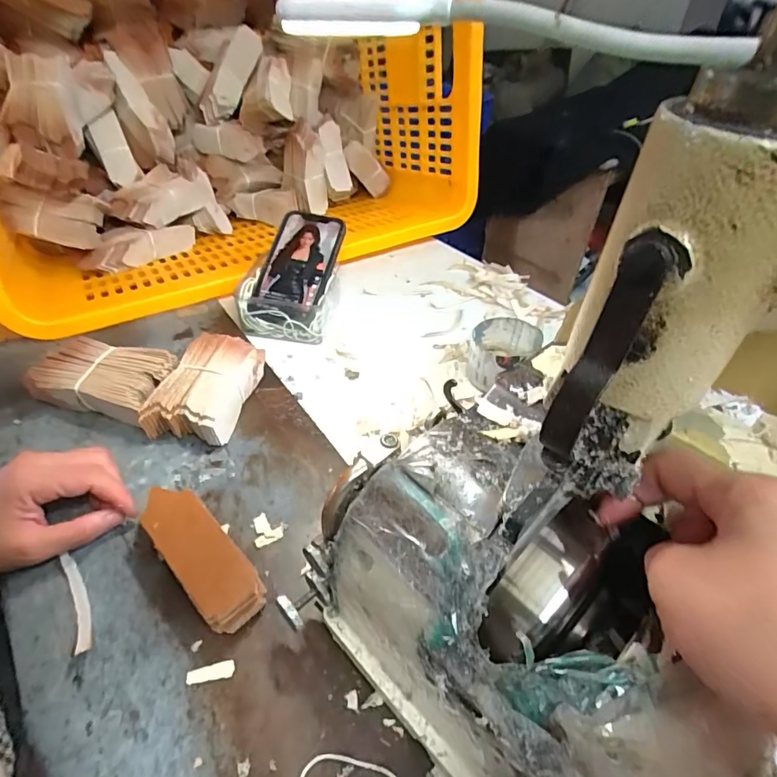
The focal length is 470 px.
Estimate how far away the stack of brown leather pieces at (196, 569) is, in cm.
33.2
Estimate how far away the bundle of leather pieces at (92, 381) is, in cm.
43.7
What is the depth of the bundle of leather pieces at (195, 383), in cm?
44.0
